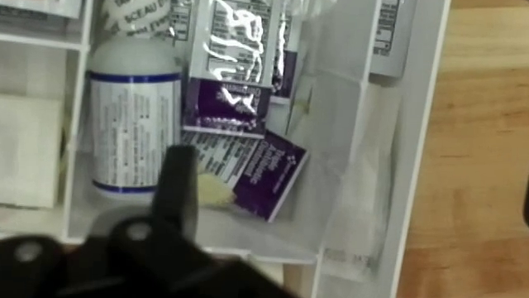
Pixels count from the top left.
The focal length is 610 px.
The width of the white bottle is 3 centimeters.
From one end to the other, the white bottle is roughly 6 centimeters.
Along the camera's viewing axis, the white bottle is 22 centimeters out.
